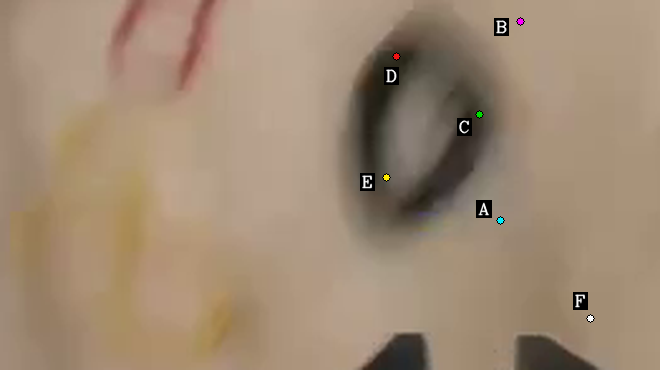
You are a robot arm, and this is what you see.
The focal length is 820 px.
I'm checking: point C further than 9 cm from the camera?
yes
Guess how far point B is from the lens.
23.2 cm
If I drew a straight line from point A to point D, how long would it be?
5.6 cm
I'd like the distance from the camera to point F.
21.6 cm
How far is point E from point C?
3.2 cm
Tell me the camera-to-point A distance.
22.5 cm
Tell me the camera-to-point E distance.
23.2 cm
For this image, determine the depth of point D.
23.6 cm
